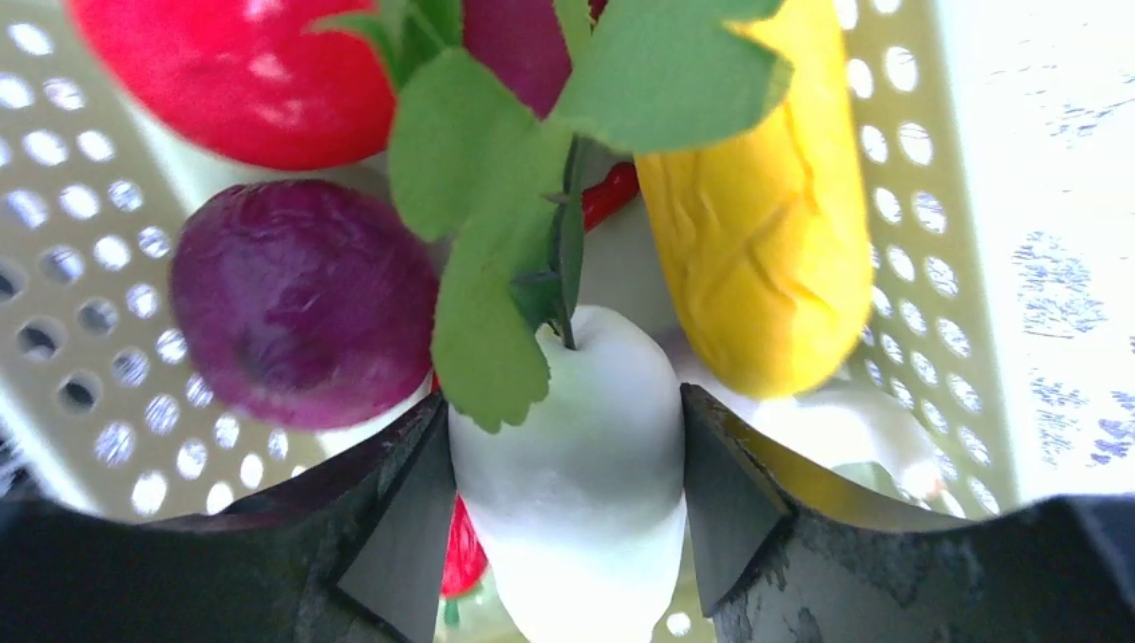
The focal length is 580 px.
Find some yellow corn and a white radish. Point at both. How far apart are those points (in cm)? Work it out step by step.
Yellow corn: at (756, 229), depth ≈ 11.7 cm
White radish: at (574, 509), depth ≈ 11.6 cm
Difference in the image plane ≈ 6.7 cm
Depth difference = 11.7 - 11.6 = 0.1 cm
Total distance = sqrt(difference in the image plane^2 + depth difference^2) = sqrt(6.7^2 + 0.1^2) = 6.7 cm
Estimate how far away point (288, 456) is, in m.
0.208
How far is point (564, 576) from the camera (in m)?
0.129
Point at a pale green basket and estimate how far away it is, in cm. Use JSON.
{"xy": [922, 268], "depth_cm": 13.2}
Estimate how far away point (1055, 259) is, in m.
0.194
